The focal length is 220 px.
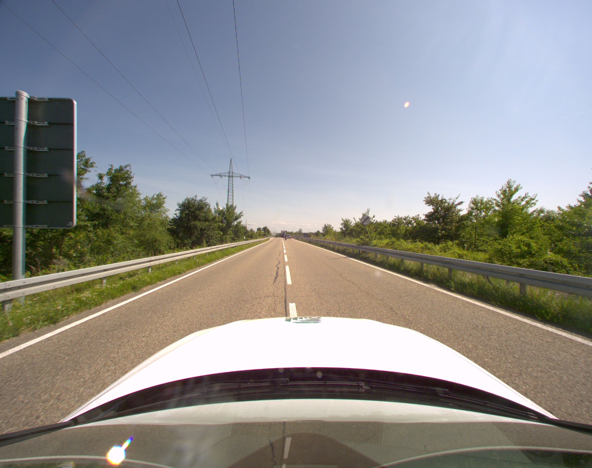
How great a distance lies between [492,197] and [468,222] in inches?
153

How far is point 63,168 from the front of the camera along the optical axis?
566 centimetres

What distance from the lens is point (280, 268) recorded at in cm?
993

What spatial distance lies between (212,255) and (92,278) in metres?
8.06

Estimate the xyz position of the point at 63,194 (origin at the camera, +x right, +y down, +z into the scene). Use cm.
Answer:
(-607, -97, 569)

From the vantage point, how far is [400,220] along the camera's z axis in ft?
84.2

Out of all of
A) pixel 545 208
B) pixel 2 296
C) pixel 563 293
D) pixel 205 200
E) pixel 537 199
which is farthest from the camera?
pixel 205 200

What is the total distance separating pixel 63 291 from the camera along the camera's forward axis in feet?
17.8

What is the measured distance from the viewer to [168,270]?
8.20 metres

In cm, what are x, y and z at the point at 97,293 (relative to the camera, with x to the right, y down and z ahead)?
(-468, 137, 511)

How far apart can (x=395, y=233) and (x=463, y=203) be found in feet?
27.7

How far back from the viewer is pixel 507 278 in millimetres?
4869

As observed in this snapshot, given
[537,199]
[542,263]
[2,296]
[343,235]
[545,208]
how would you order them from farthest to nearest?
[343,235] > [545,208] > [537,199] > [542,263] > [2,296]

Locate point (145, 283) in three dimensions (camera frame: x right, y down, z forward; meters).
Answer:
(-4.55, 1.46, 6.52)

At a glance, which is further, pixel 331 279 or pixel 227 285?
pixel 331 279

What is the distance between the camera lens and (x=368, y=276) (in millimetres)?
7780

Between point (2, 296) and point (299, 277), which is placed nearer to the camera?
point (2, 296)

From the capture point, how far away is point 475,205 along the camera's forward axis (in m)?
16.2

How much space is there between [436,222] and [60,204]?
69.2ft

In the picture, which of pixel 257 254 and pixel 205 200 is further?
pixel 205 200

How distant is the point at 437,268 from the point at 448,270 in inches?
25.9

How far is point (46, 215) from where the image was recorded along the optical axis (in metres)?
5.65

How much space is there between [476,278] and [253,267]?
822 cm
